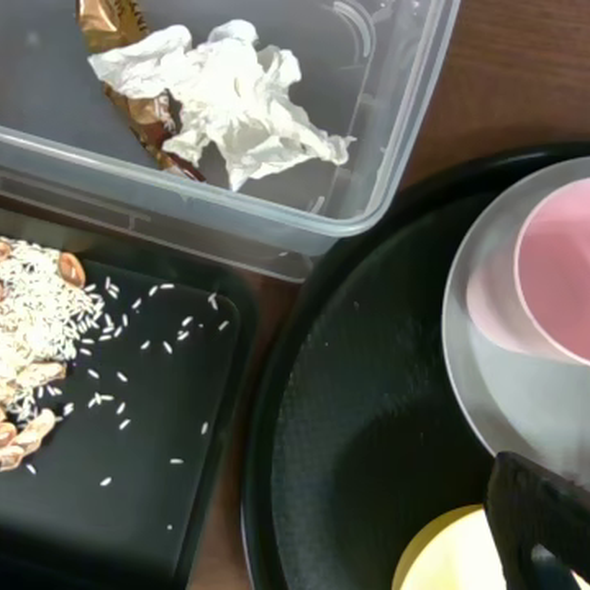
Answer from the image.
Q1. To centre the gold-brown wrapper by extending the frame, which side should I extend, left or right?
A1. left

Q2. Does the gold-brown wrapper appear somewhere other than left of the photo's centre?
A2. no

